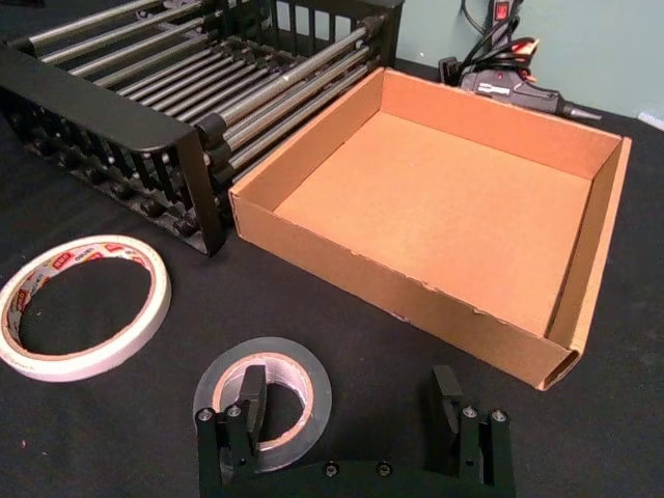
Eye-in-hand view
For a 8 centimeters opening, is the brown box seen at <343, 270> narrow enough? (yes/no) no
